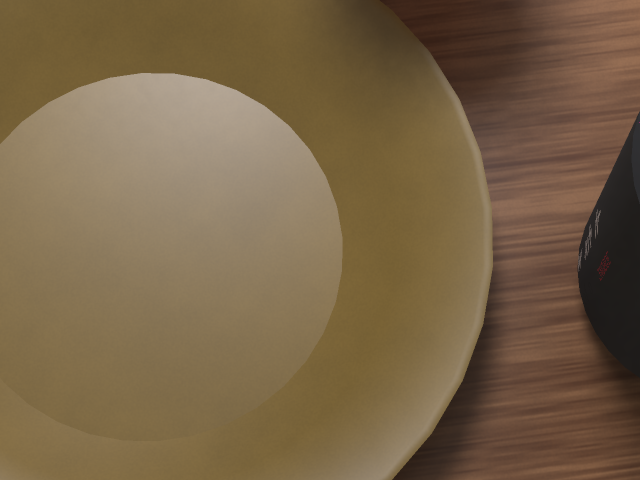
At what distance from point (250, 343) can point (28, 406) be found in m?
0.07

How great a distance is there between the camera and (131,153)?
1.855ft

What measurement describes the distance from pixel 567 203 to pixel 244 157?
10.4 cm

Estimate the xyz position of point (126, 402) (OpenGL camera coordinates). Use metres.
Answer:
(-0.059, -0.050, -0.540)

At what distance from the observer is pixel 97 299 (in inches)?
21.66

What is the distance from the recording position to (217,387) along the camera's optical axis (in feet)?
1.78

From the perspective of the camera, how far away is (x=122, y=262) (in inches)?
21.81

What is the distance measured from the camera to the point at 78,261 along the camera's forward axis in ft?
1.82

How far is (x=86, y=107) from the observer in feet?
1.87

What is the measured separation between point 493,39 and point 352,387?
130 millimetres

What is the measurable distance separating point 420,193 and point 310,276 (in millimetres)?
43

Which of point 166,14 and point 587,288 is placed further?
point 166,14

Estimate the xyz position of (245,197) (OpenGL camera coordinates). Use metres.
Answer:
(-0.024, 0.014, -0.561)

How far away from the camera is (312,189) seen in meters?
0.56

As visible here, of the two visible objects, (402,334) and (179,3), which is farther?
(179,3)

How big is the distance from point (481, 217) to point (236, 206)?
0.08 m

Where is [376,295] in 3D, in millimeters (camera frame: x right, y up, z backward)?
(17, -17, -546)

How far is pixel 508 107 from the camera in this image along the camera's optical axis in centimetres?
57.5

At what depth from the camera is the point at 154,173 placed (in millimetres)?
563

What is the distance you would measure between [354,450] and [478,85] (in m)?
0.13
